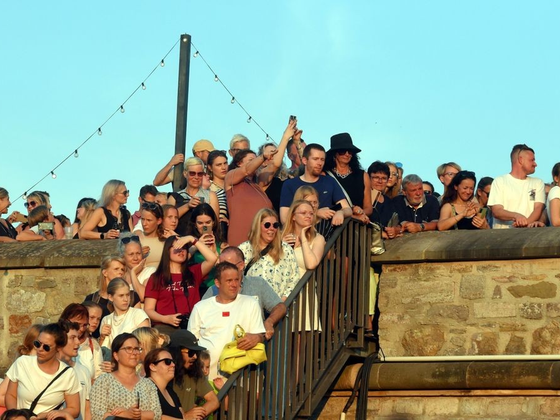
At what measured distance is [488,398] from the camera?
39.7 ft

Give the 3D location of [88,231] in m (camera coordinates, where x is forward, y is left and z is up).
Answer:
(14.57, 1.95, -0.22)

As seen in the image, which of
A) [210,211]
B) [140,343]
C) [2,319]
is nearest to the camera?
[140,343]

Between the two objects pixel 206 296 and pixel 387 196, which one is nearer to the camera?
pixel 206 296

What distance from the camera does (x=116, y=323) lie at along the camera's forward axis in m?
11.9

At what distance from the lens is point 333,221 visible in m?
12.5

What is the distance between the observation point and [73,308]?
36.5 ft

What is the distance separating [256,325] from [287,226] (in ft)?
4.62

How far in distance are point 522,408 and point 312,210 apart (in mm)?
2409

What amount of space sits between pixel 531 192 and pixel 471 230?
0.72 m

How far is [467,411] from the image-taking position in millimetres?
12174

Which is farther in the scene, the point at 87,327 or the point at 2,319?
the point at 2,319

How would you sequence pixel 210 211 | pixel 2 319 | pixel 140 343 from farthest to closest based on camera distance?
pixel 2 319 → pixel 210 211 → pixel 140 343

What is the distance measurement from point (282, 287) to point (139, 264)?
5.03 feet

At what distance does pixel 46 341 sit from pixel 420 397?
3.72 meters

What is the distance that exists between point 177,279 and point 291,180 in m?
1.57

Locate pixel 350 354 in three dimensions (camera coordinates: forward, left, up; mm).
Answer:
(12451, -609, -1260)

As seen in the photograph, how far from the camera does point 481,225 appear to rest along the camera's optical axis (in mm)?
13399

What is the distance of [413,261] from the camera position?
13.0 metres

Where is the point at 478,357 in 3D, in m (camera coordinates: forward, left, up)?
(12.41, -1.72, -1.28)

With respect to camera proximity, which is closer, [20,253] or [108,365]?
[108,365]

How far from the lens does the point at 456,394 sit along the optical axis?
40.2 ft

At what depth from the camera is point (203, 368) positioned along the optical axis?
425 inches
